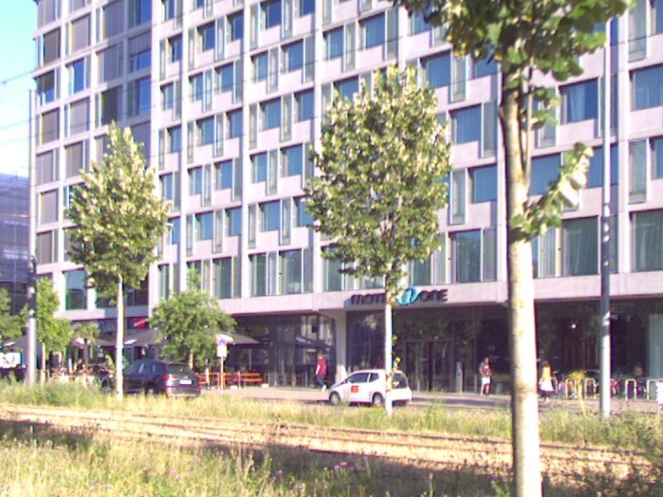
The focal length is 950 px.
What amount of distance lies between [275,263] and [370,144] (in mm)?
32168

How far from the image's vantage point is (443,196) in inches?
775

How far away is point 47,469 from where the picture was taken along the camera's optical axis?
879 cm

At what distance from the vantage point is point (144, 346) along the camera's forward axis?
55.2 meters

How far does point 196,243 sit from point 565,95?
176 feet

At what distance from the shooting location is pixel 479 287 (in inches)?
1688

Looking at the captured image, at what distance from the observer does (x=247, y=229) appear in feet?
179

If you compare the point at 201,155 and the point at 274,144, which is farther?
the point at 201,155

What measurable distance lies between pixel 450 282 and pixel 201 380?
15.5 meters

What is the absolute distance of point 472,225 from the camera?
143 feet

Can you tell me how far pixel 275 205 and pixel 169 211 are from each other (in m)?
26.5

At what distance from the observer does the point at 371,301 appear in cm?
4726

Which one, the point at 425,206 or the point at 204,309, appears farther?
the point at 204,309

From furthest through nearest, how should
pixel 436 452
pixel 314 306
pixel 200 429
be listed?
pixel 314 306, pixel 200 429, pixel 436 452

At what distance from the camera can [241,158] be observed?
2172 inches

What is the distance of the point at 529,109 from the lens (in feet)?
16.3

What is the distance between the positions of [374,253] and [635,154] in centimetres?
2225

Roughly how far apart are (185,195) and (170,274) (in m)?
11.5

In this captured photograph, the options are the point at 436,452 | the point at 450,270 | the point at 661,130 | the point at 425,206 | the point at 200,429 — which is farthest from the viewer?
the point at 450,270

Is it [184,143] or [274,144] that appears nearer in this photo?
[274,144]

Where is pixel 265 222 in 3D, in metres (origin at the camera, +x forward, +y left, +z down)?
(54.29, 3.81, -1.39)

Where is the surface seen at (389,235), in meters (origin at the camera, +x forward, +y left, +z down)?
(20.80, -1.26, -0.24)

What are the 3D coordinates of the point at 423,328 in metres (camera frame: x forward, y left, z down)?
(58.44, -5.64, 4.82)
